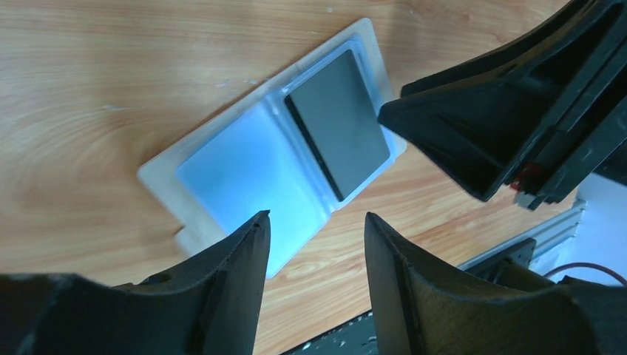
**Question:** I'd like the distance from the camera to point <361, 195>.
**Answer:** From where the picture was taken, point <361, 195> is about 0.249 m away.

**Question:** Tell me the distance from the viewpoint to point <352, 42>.
**Answer:** Along the camera's viewing axis, point <352, 42> is 0.197 m out.

**Question:** Does point <560, 313> appear closer to the camera than point <401, 94> in this picture?
**Answer:** yes

**Question:** What depth would a depth sensor at the camera report for point <403, 184>?
**Answer:** The z-distance from the camera to point <403, 184> is 0.273 m.

**Question:** depth from camera for point <106, 85>
**Answer:** Seen from the camera, point <106, 85> lies at a depth of 0.137 m.

**Question:** Depth estimate for point <536, 35>, please.
**Answer:** The camera sees point <536, 35> at a depth of 0.157 m.

